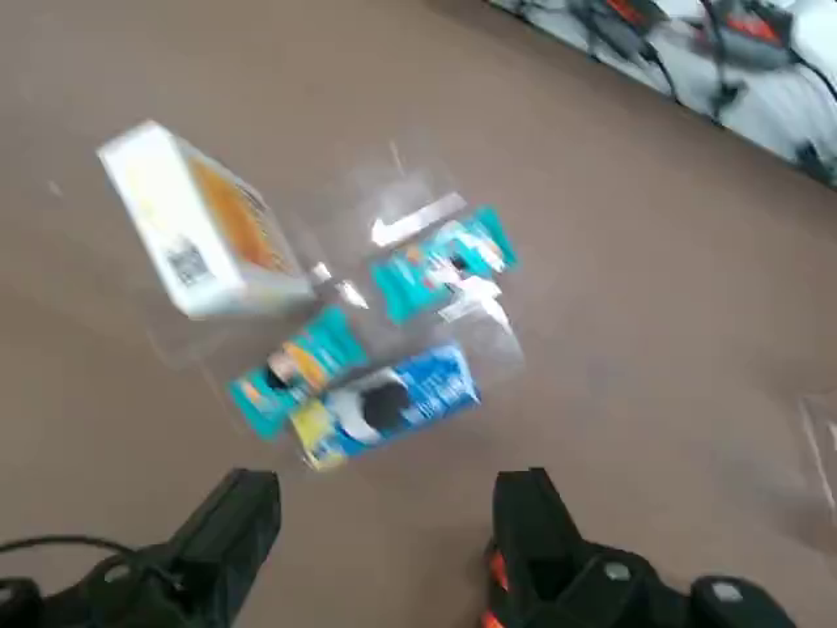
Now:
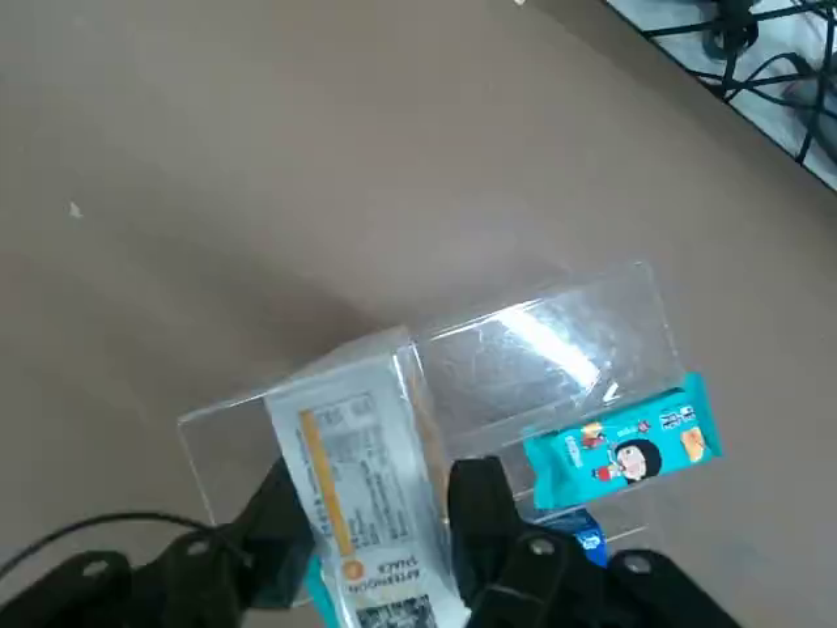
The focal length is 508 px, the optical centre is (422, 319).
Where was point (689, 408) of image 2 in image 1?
[480, 225]
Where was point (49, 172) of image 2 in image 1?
[29, 163]
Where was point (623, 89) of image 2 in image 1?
[440, 23]
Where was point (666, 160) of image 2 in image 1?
[483, 70]
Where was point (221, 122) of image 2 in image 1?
[147, 104]
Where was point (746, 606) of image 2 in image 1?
[614, 411]
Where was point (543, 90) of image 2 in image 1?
[379, 36]
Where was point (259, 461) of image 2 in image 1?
hidden
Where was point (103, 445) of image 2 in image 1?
[98, 359]
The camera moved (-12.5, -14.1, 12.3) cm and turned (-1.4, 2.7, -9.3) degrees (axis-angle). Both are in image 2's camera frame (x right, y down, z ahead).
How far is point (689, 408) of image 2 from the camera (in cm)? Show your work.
Same point in image 1: (480, 225)
Lens distortion: small
Corrected for the turn = (480, 225) rotated by (1.4, -2.7, 9.3) degrees = (472, 221)
Parallax in x = 472 − 689 = -217 px
Pixels from centre = 472 − 422 = 50 px
Depth = (focal length × move right − pixels from centre × move ahead) / parallax = (508 × (-12.5) − 50 × 12.3) / (-217) = (-6350 − 615) / (-217) = -6965 / (-217) = 32.1 cm
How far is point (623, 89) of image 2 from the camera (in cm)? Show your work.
Same point in image 1: (440, 23)
Lens distortion: small
Corrected for the turn = (440, 23) rotated by (1.4, -2.7, 9.3) degrees = (465, 12)
Parallax in x = 465 − 623 = -158 px
Pixels from centre = 465 − 422 = 43 px
Depth = (focal length × move right − pixels from centre × move ahead) / parallax = (508 × (-12.5) − 43 × 12.3) / (-158) = (-6350 − 528.9) / (-158) = -6878.9 / (-158) = 43.5 cm
